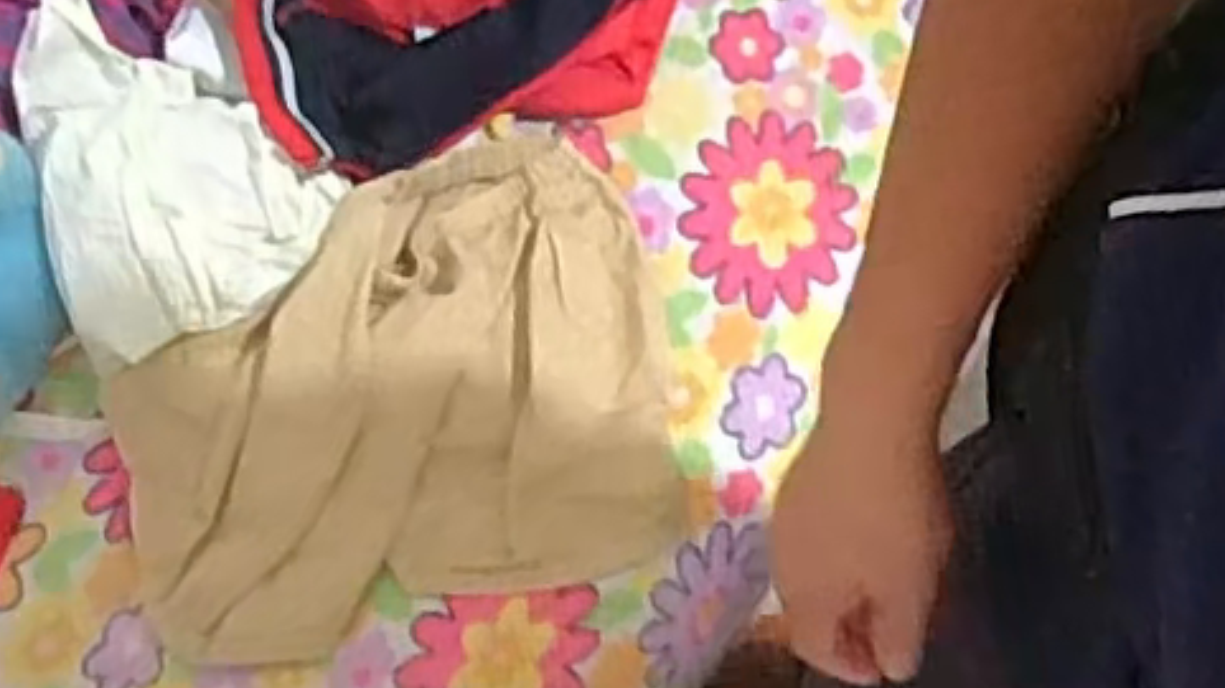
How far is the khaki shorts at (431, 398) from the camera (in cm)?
93.8
